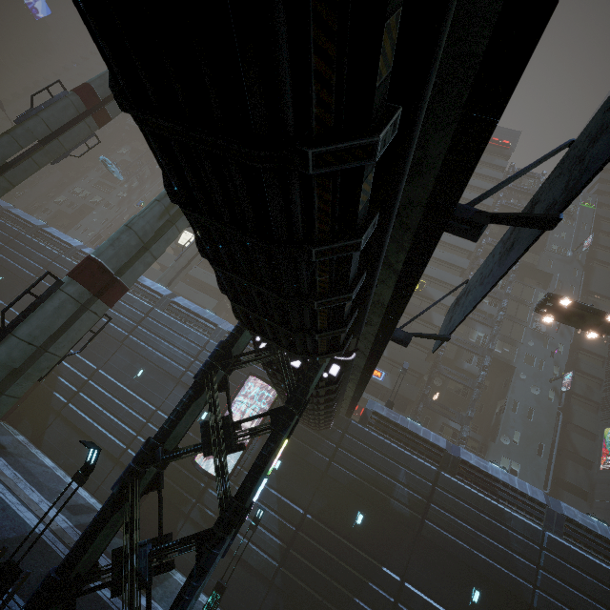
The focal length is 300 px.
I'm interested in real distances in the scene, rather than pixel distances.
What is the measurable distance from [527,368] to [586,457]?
9618 mm

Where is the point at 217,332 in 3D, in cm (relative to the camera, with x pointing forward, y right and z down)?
(2444, -699, 218)

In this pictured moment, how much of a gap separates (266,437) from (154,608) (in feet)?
30.1

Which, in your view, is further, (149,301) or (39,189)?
(39,189)

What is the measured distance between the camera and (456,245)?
38969mm

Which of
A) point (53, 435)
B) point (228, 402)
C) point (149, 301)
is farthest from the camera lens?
point (149, 301)

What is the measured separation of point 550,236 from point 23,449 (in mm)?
60118

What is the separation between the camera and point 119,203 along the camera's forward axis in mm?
52656

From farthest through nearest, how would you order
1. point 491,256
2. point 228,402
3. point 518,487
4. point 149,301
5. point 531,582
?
point 149,301 > point 518,487 > point 531,582 > point 228,402 > point 491,256

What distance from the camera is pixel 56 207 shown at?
52969 mm

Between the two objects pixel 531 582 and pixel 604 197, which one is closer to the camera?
pixel 531 582

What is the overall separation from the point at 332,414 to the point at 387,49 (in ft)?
47.5

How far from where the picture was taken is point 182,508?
60.2ft

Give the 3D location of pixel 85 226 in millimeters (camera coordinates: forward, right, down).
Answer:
(50375, -36286, -12987)

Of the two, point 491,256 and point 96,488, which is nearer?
point 491,256

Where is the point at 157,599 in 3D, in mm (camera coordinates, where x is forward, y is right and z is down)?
(13961, -6741, 13503)

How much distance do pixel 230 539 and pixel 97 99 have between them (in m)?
24.2

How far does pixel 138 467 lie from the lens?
7340 millimetres

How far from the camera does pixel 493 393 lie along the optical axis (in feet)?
121

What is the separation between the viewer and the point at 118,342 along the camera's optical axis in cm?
2417

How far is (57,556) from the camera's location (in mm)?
12812

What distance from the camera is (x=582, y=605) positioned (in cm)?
1549

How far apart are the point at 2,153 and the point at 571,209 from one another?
62746 millimetres
